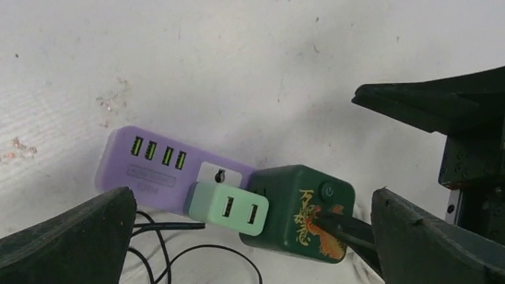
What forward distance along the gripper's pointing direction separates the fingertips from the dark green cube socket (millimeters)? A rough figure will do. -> 59mm
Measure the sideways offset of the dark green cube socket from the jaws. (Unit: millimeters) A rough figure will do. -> 29mm to the right
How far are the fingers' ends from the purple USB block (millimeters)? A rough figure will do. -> 139mm
